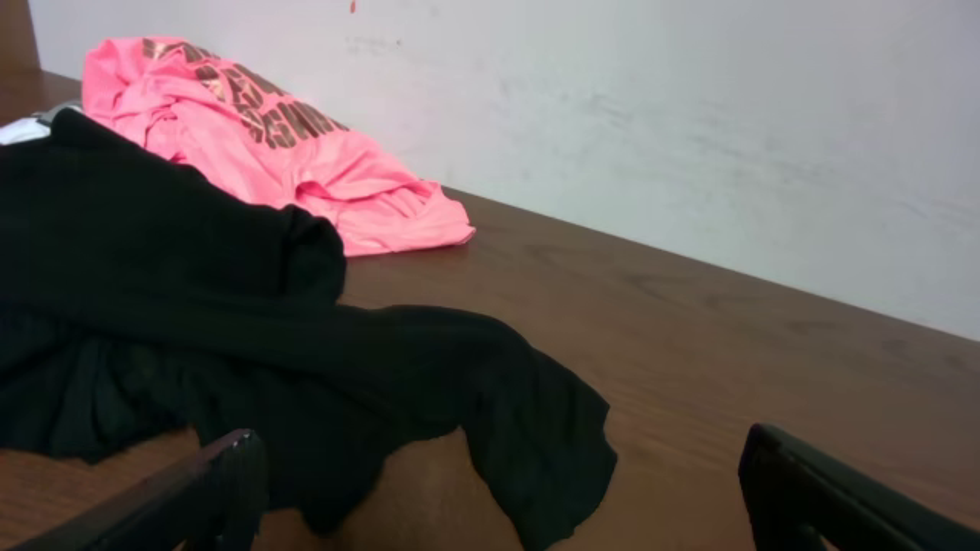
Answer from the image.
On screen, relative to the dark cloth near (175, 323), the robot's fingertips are lower.
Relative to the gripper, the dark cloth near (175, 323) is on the left.
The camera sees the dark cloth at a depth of 231 mm.
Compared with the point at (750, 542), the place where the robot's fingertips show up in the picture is higher.
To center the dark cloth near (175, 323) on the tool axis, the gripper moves 148 mm to the left and 49 mm down.
